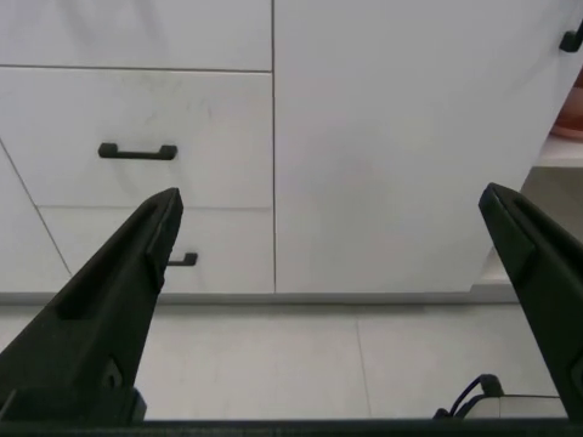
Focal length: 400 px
Input: Let me know the depth of the surface at (337, 384). In centimetres, please. Format: JSON
Output: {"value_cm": 73.2}
Input: I'd like to know how much farther the surface at (73, 188) is than the surface at (436, 69) from where the camera is. In centimetres, please. Format: JSON
Output: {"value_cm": 12.3}
Input: how far away is the surface at (379, 389) from the camera in this shot
In centimetres, please. Format: JSON
Output: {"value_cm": 72.5}
Input: Let me know the depth of the surface at (301, 111). In centimetres, please. Format: JSON
Output: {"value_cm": 51.7}
Input: how far is the surface at (301, 111) from the surface at (73, 188) in real life
In centimetres, please. Format: JSON
Output: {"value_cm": 35.6}
Input: Give the depth of the surface at (198, 356) relative to the camera. In centimetres, please. Format: JSON
Output: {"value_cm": 77.1}
Input: Find the depth of the surface at (89, 50). In centimetres, please. Format: JSON
Output: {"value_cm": 47.6}
